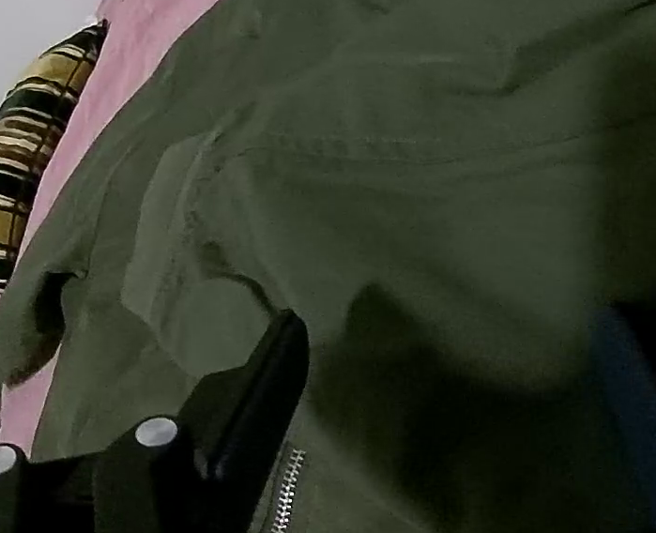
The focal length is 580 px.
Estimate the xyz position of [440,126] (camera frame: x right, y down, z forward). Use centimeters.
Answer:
(3.0, -3.8, 15.3)

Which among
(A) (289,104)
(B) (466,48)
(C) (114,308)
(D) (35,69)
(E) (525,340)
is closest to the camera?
(E) (525,340)

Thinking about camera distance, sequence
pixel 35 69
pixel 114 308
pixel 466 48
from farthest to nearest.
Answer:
pixel 35 69
pixel 114 308
pixel 466 48

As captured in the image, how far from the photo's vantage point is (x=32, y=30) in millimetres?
1041

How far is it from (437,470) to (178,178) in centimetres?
18.7

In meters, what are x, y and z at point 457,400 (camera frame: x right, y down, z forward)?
(0.028, 0.031, 0.129)

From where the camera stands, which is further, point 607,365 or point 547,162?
point 547,162

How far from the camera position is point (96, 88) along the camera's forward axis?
0.624 meters

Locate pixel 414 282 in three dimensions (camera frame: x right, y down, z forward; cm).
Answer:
(2.2, 0.4, 14.8)

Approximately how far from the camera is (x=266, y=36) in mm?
268

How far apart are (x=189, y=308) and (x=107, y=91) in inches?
16.86

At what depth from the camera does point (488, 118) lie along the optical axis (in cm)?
14.2

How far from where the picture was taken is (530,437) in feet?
0.377

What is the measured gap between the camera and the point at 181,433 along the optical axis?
0.085 meters

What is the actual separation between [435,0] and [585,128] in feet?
0.213

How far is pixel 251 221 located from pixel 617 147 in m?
0.126

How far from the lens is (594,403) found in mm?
108

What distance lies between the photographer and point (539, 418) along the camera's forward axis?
0.115 metres

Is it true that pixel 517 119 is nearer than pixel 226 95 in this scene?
Yes

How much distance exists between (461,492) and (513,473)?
0.042 ft

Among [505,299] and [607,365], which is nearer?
[607,365]

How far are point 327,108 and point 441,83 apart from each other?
0.151 feet

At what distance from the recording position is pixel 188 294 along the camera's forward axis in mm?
229
